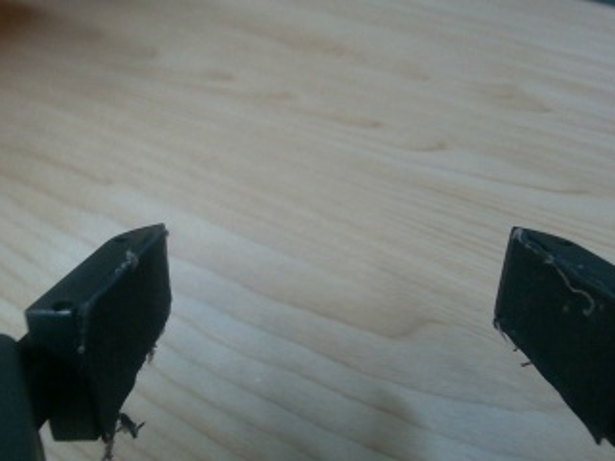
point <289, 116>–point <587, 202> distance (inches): 5.6
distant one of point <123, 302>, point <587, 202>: point <587, 202>
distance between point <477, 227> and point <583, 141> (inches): 3.9
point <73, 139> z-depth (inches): 7.2
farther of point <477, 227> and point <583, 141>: point <583, 141>
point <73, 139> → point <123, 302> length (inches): 5.6
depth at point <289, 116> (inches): 8.2
